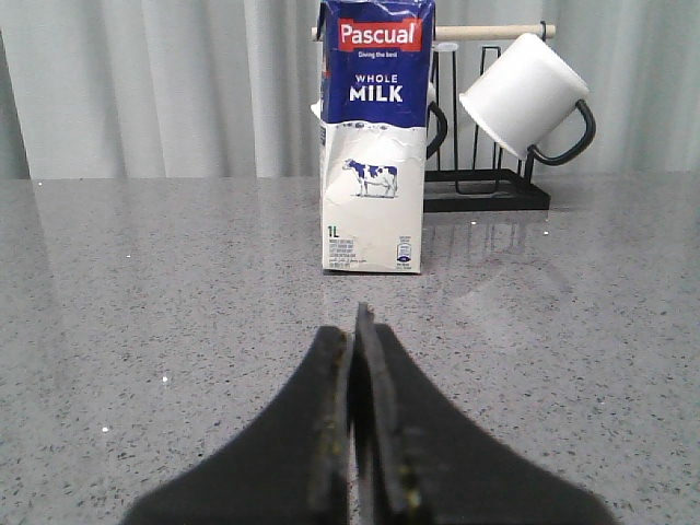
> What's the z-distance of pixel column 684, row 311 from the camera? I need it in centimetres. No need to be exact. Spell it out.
thirty-five centimetres
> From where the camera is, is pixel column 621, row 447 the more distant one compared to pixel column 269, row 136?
no
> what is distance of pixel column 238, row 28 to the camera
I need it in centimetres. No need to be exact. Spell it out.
sixty-seven centimetres
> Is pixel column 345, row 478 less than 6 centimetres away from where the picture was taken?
no
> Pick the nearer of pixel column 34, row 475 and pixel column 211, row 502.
pixel column 211, row 502
